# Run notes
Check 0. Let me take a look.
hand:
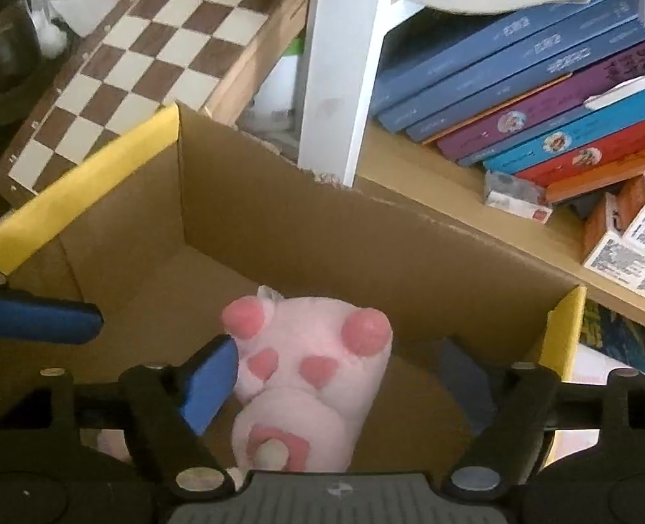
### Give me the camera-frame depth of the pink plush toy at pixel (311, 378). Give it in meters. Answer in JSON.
{"result_m": 0.204}

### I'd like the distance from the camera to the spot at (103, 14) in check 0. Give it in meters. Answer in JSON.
{"result_m": 0.404}

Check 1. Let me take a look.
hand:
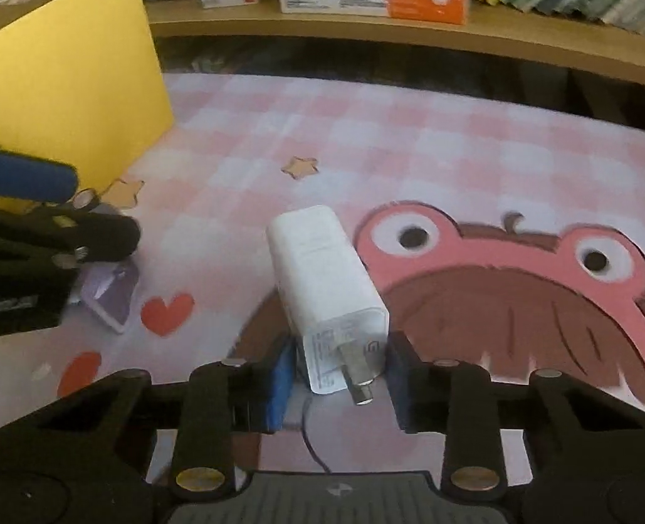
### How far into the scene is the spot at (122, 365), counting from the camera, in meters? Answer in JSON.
{"result_m": 0.179}

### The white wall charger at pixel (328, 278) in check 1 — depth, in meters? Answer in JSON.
{"result_m": 0.130}

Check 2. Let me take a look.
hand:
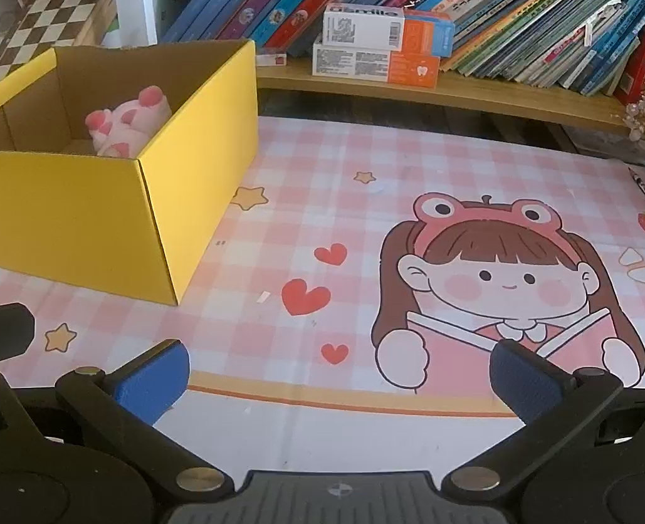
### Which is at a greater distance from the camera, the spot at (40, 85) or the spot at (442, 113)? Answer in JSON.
{"result": "spot at (442, 113)"}

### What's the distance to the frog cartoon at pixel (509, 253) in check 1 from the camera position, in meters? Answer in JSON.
{"result_m": 0.199}

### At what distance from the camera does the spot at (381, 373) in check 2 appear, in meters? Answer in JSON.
{"result_m": 0.283}

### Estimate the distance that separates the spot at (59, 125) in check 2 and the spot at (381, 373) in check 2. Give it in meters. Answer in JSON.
{"result_m": 0.437}

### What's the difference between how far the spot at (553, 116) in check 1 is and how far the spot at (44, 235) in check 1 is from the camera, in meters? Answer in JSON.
{"result_m": 0.161}

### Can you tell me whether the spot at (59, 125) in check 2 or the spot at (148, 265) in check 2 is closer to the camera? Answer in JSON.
{"result": "spot at (148, 265) in check 2"}

